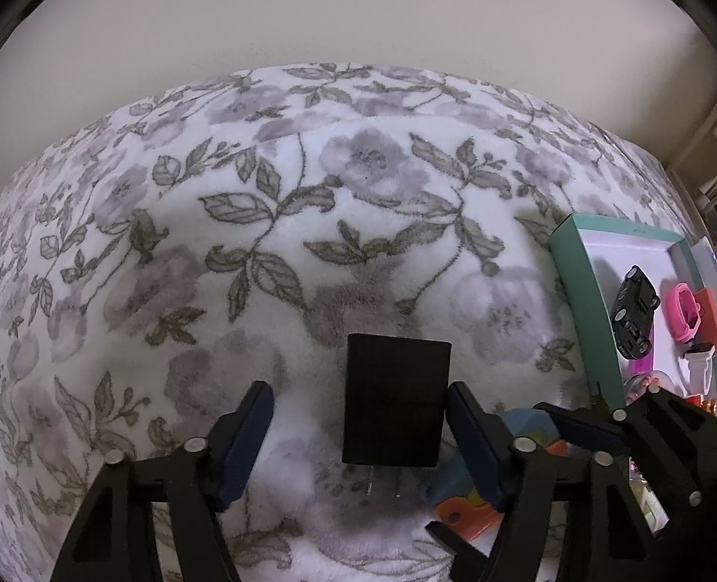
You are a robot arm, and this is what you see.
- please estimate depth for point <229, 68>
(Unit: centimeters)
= 26.0
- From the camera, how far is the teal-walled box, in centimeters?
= 14.1
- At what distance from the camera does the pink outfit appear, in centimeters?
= not visible
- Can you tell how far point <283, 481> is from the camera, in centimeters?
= 11.2
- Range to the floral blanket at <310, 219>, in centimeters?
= 17.0
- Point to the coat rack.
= not in view
